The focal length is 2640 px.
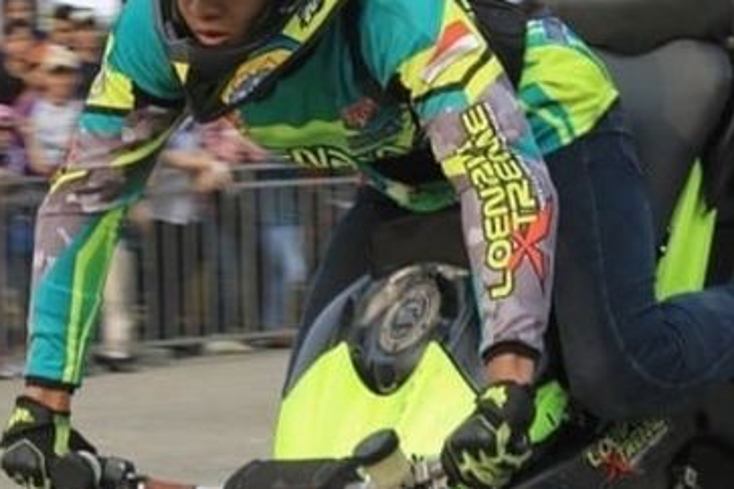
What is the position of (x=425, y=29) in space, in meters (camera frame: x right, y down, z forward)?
(0.10, -0.38, 4.64)

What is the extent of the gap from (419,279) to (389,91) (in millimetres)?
453

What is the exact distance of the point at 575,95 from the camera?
5042 millimetres

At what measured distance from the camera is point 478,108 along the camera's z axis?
459 cm

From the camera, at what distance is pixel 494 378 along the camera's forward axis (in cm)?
452

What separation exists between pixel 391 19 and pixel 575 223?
56cm

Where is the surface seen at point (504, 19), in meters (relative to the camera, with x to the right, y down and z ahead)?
(0.26, -0.43, 5.01)

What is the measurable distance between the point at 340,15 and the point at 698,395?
1.06 meters

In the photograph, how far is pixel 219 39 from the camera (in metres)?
4.50

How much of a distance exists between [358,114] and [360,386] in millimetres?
500

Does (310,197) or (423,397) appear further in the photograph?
(310,197)

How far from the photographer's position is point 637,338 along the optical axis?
493cm

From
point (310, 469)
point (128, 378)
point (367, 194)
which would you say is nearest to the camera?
point (310, 469)

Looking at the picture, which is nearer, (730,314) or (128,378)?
(730,314)

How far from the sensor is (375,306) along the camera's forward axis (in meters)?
5.02

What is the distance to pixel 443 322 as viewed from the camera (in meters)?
4.87

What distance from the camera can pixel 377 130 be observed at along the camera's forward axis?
4.80 m

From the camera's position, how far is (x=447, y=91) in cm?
460

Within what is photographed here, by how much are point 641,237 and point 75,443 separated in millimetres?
1140

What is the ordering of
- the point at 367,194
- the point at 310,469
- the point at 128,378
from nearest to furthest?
the point at 310,469, the point at 367,194, the point at 128,378

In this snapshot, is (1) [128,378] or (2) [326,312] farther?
(1) [128,378]

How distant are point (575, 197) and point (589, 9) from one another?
35.5 inches

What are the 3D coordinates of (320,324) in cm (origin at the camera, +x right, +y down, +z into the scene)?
(-9, 15, 511)
